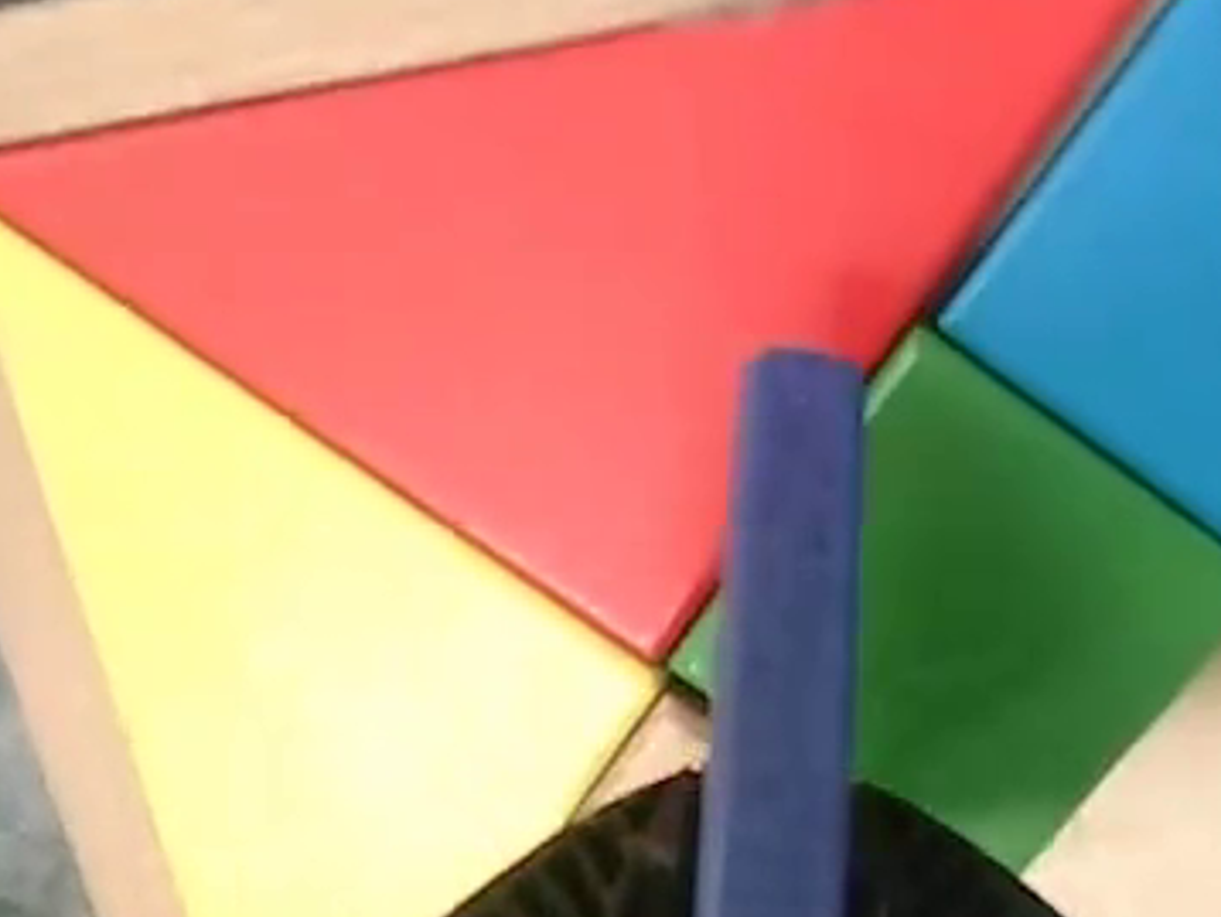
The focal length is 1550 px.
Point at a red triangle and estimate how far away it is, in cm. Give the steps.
Pixel: (567, 274)
Edge pixels: (559, 44), (670, 641)
Apparent size = √((670 − 559)² + (641 − 44)²) = 607 px
Actual size ≈ 4.8 cm
Depth = focal length × actual size / apparent size = 1550 × 4.8 / 607 = 12.3 cm
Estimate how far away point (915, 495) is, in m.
0.13
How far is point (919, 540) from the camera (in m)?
0.13
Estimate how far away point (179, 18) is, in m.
0.12
